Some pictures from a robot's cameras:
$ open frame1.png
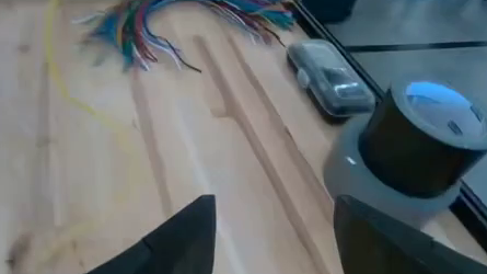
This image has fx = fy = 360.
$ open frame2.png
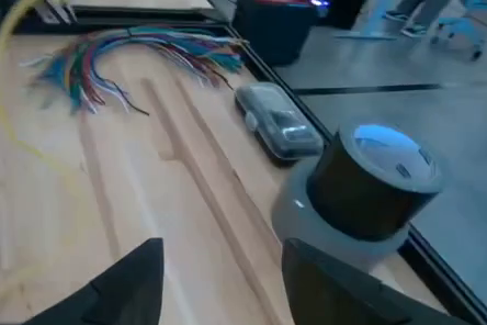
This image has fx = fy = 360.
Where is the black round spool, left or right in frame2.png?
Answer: right
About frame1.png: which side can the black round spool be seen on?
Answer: right
